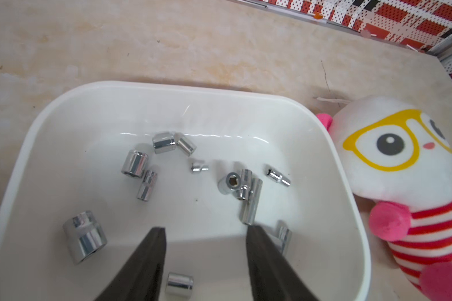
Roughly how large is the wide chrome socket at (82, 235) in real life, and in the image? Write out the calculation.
Real span: about 3.0 cm
Edges: (72, 217), (92, 253)
Apparent span = sqrt((92 - 72)^2 + (253 - 217)^2) = 41 px
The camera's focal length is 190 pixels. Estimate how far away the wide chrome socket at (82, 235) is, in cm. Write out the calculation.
Distance from the camera = focal length * real span / apparent span = 190 * 3.0 / 41 = 13.9 cm
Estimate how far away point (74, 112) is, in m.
0.152
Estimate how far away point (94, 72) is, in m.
0.232
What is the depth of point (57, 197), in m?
0.151
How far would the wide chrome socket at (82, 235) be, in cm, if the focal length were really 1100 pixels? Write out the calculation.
Distance from the camera = focal length * real span / apparent span = 1100 * 3.0 / 41 = 80.5 cm
